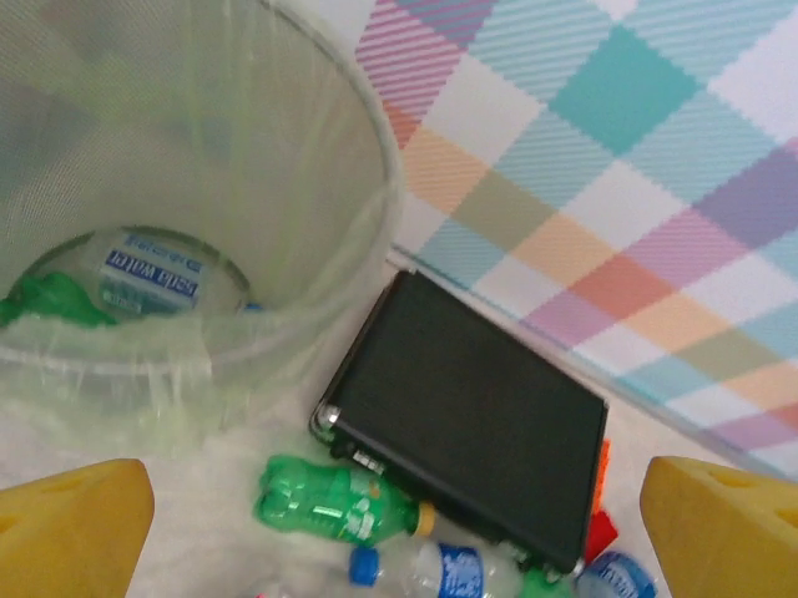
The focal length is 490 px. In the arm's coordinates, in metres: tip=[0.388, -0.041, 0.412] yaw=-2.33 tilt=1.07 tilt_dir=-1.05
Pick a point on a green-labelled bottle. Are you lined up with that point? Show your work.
Green-labelled bottle: at (337, 503)
Going straight down, the gripper lands at: (175, 567)
Error right in the picture ≈ 0.112 m
Error up in the picture ≈ 0.047 m
Picture right, in the arm's axes = (cos(yaw), sin(yaw)) = (cos(-2.33), sin(-2.33)) = (-0.688, -0.725)
Picture up, in the arm's axes = (-sin(yaw), cos(yaw)) = (0.725, -0.688)
Move = error right * picture right + error up * picture up = 0.112 * (-0.688, -0.725) + 0.047 * (0.725, -0.688) = (-0.043, -0.114) m
Target = tip + move = (0.388, -0.041) + (-0.043, -0.114) = (0.345, -0.155) m
Distance to move = sqrt((-0.043)^2 + (-0.114)^2) = 0.122 m
Lined up (within 0.02 m)? 0.122 >= 0.02, so no
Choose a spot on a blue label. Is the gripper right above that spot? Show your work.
Blue label: at (464, 578)
Going straight down, the gripper lands at: (175, 567)
Error right in the picture ≈ 0.232 m
Error up in the picture ≈ -0.007 m
Picture right, in the arm's axes = (cos(yaw), sin(yaw)) = (cos(-2.33), sin(-2.33)) = (-0.688, -0.725)
Picture up, in the arm's axes = (-sin(yaw), cos(yaw)) = (0.725, -0.688)
Move = error right * picture right + error up * picture up = 0.232 * (-0.688, -0.725) + (-0.007) * (0.725, -0.688) = (-0.165, -0.163) m
Target = tip + move = (0.388, -0.041) + (-0.165, -0.163) = (0.223, -0.204) m
Distance to move = sqrt((-0.165)^2 + (-0.163)^2) = 0.232 m
Lined up (within 0.02 m)? 0.232 >= 0.02, so no
